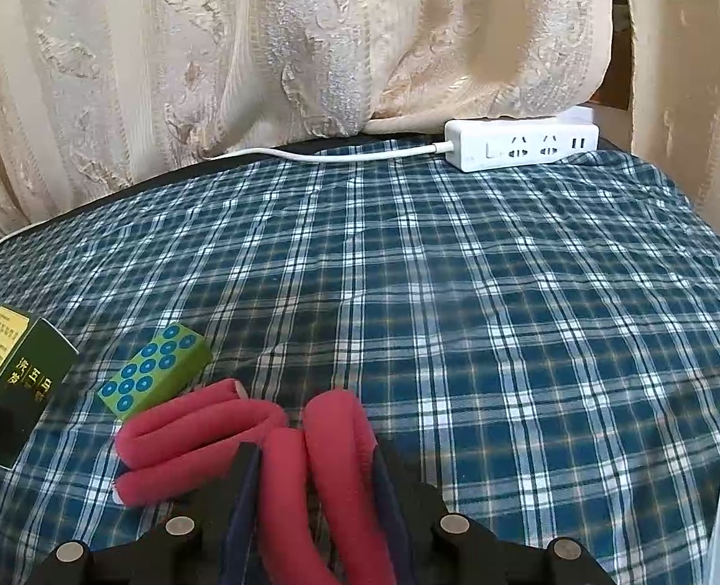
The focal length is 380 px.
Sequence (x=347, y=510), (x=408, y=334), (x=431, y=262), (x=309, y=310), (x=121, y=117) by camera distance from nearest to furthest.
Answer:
(x=347, y=510)
(x=408, y=334)
(x=309, y=310)
(x=431, y=262)
(x=121, y=117)

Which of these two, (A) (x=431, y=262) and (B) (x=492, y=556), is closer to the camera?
(B) (x=492, y=556)

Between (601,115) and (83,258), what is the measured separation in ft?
2.120

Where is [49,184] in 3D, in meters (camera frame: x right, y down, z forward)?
(-0.454, -0.188, 0.422)

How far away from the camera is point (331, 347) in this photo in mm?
186

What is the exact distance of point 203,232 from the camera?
0.995ft

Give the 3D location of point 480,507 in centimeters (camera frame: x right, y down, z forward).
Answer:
(4.6, 7.6, 11.8)

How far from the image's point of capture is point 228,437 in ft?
0.448

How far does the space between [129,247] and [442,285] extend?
0.280 meters

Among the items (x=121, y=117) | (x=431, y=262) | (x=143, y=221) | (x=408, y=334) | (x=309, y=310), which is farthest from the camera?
(x=121, y=117)

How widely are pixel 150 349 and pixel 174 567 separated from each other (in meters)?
0.149

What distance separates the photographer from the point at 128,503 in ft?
0.385

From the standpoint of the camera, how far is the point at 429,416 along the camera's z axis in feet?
0.495

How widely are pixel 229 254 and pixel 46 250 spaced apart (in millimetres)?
309

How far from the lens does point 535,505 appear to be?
11.5cm

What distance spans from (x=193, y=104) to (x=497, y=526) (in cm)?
47.6

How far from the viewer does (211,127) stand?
407mm

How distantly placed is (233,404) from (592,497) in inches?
5.88

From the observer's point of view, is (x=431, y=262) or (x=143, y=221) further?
(x=143, y=221)

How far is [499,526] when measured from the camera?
0.111 m

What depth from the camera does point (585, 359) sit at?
16.2cm

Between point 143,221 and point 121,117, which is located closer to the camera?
point 143,221

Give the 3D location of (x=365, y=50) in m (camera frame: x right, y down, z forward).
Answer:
(0.012, -0.234, 0.314)
